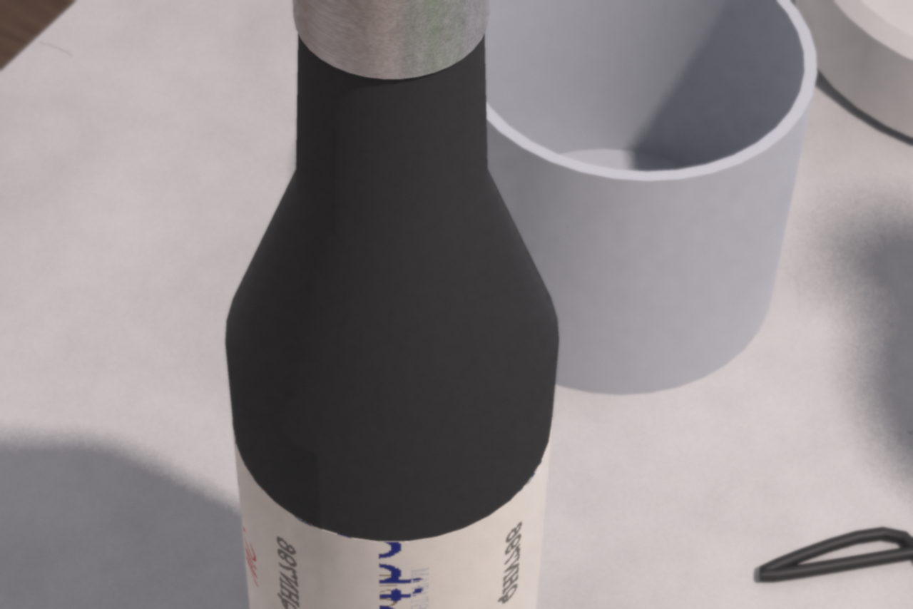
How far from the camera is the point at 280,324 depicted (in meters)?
0.363

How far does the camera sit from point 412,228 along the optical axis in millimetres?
344

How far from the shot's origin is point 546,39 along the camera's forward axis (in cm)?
56.9

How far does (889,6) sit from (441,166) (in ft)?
0.981

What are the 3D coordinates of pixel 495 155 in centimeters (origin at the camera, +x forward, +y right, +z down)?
(51.1, 0.9, -3.5)

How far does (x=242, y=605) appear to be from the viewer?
511 millimetres

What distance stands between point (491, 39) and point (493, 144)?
0.050 m

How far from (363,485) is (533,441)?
33 mm

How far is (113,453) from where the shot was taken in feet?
1.768

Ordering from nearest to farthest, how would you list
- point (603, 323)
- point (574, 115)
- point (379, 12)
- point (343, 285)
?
point (379, 12), point (343, 285), point (603, 323), point (574, 115)

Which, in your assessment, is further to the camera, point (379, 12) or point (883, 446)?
point (883, 446)

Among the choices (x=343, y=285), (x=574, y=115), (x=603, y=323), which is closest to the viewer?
(x=343, y=285)

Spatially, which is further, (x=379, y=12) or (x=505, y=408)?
(x=505, y=408)

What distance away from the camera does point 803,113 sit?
510mm

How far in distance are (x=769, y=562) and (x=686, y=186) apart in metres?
0.094

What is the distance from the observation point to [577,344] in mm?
542

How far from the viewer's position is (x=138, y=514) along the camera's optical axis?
0.527 m

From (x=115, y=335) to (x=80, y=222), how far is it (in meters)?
0.042

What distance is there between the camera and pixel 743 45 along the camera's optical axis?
1.829 feet

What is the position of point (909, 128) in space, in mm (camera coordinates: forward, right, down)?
(611, 128, -50)

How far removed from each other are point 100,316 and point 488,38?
12.6 centimetres

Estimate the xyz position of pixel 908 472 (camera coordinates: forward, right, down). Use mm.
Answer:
(540, 113, 42)
